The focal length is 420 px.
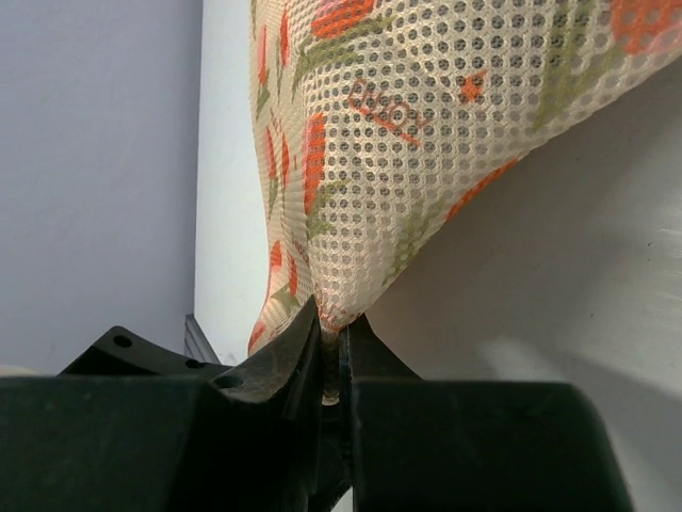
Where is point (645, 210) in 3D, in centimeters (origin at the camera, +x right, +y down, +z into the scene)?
(8.0, -1.2, 11.2)

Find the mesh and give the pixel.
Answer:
(426,128)

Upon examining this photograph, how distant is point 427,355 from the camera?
0.620ft

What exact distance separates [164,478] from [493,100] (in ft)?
0.265

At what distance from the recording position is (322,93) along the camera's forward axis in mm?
97

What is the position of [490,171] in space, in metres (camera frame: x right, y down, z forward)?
(0.030, -0.018, 0.090)

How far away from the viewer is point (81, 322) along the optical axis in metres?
0.600

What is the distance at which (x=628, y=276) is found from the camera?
4.59 inches

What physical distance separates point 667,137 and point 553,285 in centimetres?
5.2

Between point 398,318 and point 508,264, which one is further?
point 398,318

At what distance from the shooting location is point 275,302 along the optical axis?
187mm

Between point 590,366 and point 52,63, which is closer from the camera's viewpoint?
point 590,366

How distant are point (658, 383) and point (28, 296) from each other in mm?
684

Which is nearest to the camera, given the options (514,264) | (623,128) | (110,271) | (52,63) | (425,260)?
(623,128)

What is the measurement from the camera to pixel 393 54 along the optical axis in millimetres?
87

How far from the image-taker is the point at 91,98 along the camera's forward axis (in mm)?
545

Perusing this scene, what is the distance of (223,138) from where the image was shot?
472 mm

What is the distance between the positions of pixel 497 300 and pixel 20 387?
0.481 feet
